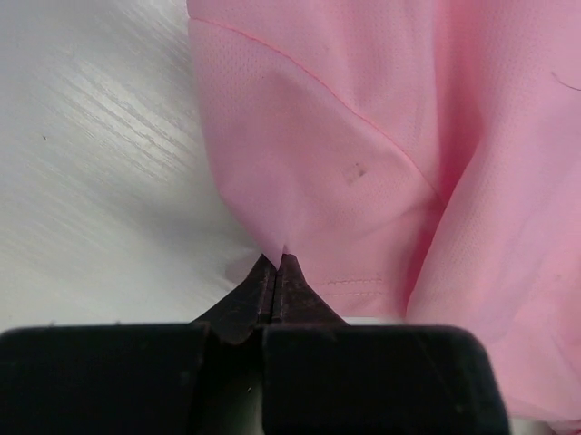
At what distance from the camera does the t-shirt at (x=363, y=163) appear, in millimetres? Digits only. Answer: 136
Taking 200 millimeters as the threshold, is point (x=340, y=137) beyond it from the camera? Answer: No.
Estimate the camera's range to point (x=408, y=77). In millimetres, please. Digits only. Answer: 123
Give me the range from the camera to point (x=425, y=18). In millimetres, please. Digits only. Answer: 115
I'm wondering how far point (x=340, y=137) is from the t-shirt at (x=363, y=163). In millimetres, please. Digits only. Answer: 14
camera to point (x=65, y=33) distance pls
In millimetres, please. Digits only. Answer: 112
